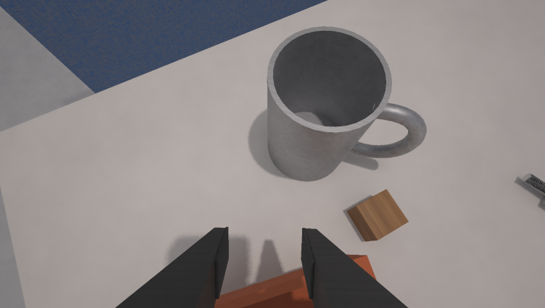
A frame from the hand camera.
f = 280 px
Estimate how far from the lens the cube at pixel x=377, y=216 is. Measure in inches.
Answer: 8 inches
What's the z-distance of the mug at pixel x=330, y=95 from the camera, in inches?
Answer: 8 inches
Please tell me the depth of the point at x=412, y=269 as seen from the camera. Measure in inches.
Answer: 8 inches
The mug at pixel x=330, y=95 to the cube at pixel x=377, y=216, how far, in inches?
Answer: 4 inches
From where this photo was taken, how far away is the point at x=283, y=264, in inches?
Answer: 8 inches
